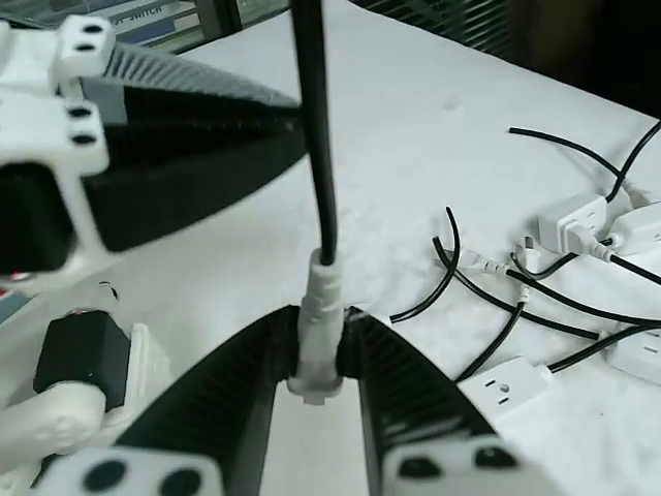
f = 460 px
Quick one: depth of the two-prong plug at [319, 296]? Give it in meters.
about 0.113 m

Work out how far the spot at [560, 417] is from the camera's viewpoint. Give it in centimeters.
about 27.2 cm

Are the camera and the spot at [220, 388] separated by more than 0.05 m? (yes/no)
yes

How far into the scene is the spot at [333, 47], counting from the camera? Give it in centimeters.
about 61.3 cm

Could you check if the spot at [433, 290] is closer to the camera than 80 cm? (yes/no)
yes

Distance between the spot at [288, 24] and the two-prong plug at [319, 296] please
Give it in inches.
about 26.1 in

